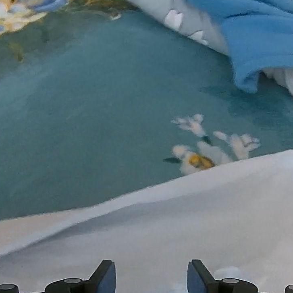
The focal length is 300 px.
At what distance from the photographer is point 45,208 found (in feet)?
0.736

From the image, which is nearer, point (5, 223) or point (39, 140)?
point (5, 223)

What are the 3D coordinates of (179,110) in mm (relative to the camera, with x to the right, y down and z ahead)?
(34, -37, 311)

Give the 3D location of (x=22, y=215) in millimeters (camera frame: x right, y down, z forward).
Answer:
(-98, 51, 218)

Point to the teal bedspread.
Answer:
[59, 117]

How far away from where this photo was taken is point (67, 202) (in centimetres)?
23.1

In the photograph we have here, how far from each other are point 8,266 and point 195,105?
0.237m

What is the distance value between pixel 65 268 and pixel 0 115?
17.2 centimetres

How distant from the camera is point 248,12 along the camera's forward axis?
0.999ft

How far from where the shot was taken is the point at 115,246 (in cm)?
20.7

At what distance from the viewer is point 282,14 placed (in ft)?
0.996

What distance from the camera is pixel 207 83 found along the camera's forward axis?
34.5 cm

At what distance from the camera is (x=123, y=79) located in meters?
0.329

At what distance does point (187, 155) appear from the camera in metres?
0.277

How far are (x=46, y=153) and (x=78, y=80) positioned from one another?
10.1cm

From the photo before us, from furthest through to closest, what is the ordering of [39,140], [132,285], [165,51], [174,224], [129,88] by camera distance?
[165,51], [129,88], [39,140], [174,224], [132,285]

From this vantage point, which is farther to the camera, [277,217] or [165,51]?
[165,51]

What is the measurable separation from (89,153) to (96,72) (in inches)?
4.49

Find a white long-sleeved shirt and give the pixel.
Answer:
(257, 217)
